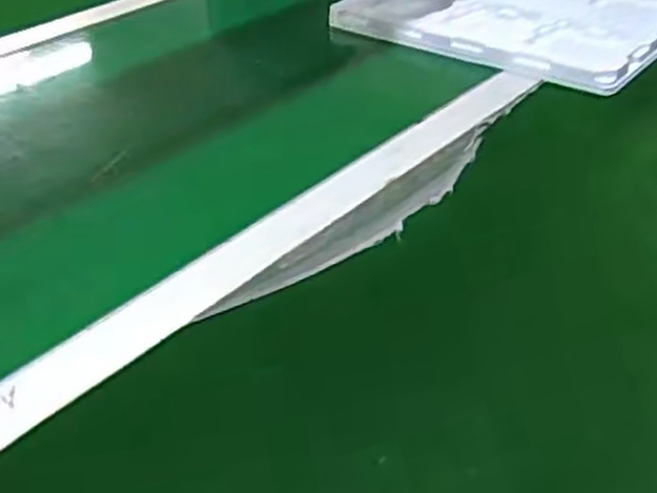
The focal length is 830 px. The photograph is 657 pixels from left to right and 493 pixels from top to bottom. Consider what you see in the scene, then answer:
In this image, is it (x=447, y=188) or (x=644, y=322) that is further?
(x=447, y=188)

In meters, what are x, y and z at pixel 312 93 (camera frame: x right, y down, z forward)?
(-0.017, -0.169, 0.911)

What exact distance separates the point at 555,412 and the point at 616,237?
0.16 metres

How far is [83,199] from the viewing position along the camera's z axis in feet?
2.02

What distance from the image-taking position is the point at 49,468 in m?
0.41

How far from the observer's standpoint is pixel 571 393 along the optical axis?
432 mm

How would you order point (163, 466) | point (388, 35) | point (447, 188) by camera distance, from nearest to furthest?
point (163, 466)
point (447, 188)
point (388, 35)

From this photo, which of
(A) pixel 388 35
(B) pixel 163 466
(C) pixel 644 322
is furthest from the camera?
(A) pixel 388 35

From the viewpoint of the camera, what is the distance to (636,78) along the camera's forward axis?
2.379ft

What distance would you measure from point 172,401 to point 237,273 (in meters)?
0.11

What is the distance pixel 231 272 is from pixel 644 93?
41.3 cm

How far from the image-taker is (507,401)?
43.4cm

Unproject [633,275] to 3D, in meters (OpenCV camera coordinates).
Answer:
(0.186, 0.018, 0.499)

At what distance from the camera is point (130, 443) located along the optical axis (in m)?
0.42

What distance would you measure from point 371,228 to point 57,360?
0.21 m

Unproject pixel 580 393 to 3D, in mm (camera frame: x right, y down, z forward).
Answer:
(132, 77, 431)

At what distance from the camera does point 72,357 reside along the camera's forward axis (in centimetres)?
46.5

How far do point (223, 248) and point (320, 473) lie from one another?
195mm

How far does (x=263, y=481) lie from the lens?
1.300 feet

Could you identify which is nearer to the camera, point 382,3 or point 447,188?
point 447,188

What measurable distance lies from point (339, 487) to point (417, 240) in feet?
0.65

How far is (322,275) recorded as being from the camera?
50.7cm

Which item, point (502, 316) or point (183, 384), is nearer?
point (183, 384)
